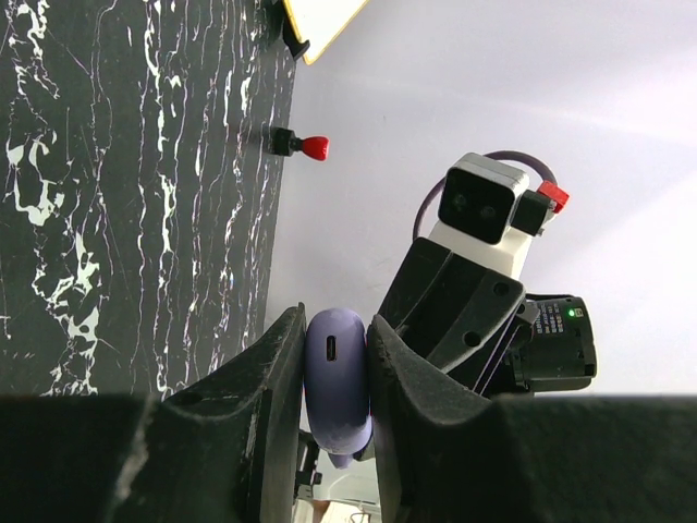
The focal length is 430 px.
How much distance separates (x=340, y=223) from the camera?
76.4 cm

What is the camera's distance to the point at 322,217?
76.4 centimetres

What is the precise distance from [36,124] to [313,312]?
63.7cm

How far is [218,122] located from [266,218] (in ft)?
0.871

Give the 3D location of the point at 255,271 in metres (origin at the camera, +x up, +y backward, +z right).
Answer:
(-0.011, -0.647, -0.129)

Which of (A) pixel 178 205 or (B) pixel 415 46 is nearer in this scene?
(A) pixel 178 205

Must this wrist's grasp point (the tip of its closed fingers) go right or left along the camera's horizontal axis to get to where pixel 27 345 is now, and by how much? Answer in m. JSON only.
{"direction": "left", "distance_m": 0.154}

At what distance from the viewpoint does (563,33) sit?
665 millimetres

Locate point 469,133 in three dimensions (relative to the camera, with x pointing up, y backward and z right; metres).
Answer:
(0.218, -0.710, 0.216)

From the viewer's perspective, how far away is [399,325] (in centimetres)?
22.0

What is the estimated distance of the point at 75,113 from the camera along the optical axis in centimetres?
21.5

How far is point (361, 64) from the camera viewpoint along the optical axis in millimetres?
705

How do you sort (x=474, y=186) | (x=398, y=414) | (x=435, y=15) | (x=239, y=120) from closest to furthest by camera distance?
(x=398, y=414) < (x=474, y=186) < (x=239, y=120) < (x=435, y=15)

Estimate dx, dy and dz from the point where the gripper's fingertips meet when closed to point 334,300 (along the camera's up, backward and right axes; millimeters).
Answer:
(-48, -647, -9)

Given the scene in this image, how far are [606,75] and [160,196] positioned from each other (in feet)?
2.310

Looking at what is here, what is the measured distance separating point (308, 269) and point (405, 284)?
562mm

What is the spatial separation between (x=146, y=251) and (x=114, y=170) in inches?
2.85

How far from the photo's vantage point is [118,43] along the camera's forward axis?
23.9 cm

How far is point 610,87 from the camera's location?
26.51 inches

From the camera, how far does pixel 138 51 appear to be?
0.851 ft

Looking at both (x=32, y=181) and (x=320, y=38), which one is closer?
(x=32, y=181)

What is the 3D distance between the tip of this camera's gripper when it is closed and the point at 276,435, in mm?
69

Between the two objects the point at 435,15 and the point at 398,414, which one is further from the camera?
the point at 435,15

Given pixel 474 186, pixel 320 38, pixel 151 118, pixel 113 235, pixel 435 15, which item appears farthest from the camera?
pixel 435 15

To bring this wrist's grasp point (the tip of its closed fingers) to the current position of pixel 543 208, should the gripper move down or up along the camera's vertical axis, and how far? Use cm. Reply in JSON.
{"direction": "up", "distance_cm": 5.0}

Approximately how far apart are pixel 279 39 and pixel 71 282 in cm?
44.5

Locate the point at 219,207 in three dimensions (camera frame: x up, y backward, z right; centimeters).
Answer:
(5.9, -44.6, -12.7)
